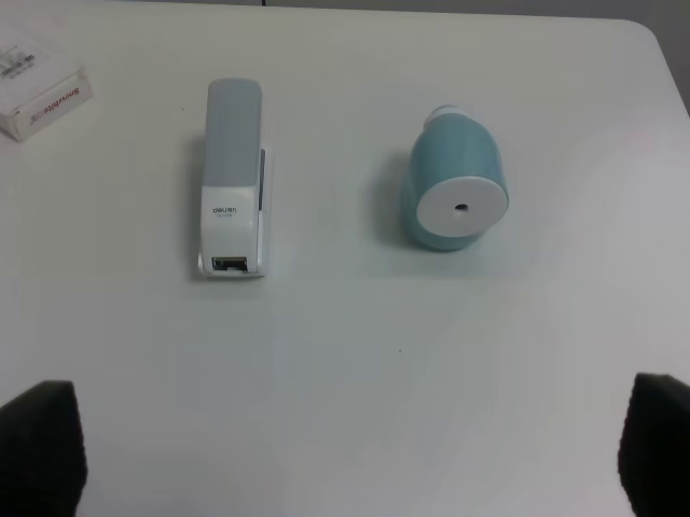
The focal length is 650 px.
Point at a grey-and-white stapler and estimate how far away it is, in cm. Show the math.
Pixel: (234, 193)
Endpoints: (231, 277), (241, 78)
Apparent size = sqrt((241 - 231)^2 + (277 - 78)^2) = 199 px
Real size ≈ 14.2 cm
Distance from the camera = focal length * real size / apparent size = 650 * 14.2 / 199 = 46.4 cm
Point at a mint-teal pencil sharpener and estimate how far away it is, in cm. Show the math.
Pixel: (455, 193)
Endpoints: (427, 246), (484, 127)
Apparent size = sqrt((484 - 427)^2 + (246 - 127)^2) = 132 px
Real size ≈ 9.1 cm
Distance from the camera = focal length * real size / apparent size = 650 * 9.1 / 132 = 44.8 cm
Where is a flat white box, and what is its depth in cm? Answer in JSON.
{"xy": [38, 87], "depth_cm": 52.6}
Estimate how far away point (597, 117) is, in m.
0.566
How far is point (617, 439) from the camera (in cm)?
39.4
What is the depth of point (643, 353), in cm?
43.0
